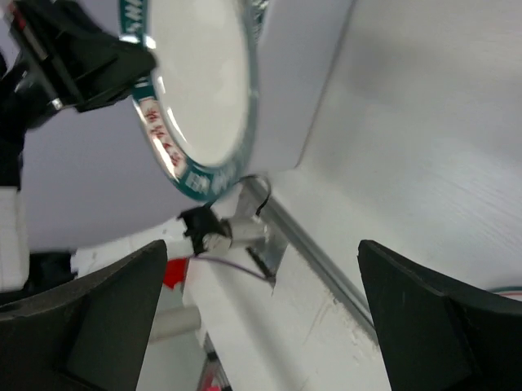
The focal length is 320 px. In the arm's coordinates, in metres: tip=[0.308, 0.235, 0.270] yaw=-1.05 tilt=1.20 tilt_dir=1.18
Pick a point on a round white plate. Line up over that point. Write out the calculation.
Round white plate: pixel (196, 103)
Going straight down, the gripper lands at: (513, 218)
Gap right in the image ≈ -0.123 m
Gap up in the image ≈ 0.099 m
Image right, in the arm's axes = (cos(yaw), sin(yaw)) = (cos(-1.05), sin(-1.05)) = (0.498, -0.867)
Image up, in the arm's axes = (-sin(yaw), cos(yaw)) = (0.867, 0.498)
Move = gap right * image right + gap up * image up = -0.123 * (0.498, -0.867) + 0.099 * (0.867, 0.498) = (0.025, 0.156) m
New position = tip + move = (0.308, 0.235) + (0.025, 0.156) = (0.333, 0.391) m
Length of the move = sqrt(0.025^2 + 0.156^2) = 0.158 m
Lined up before moving (within 0.02 m)? 0.158 >= 0.02, so no
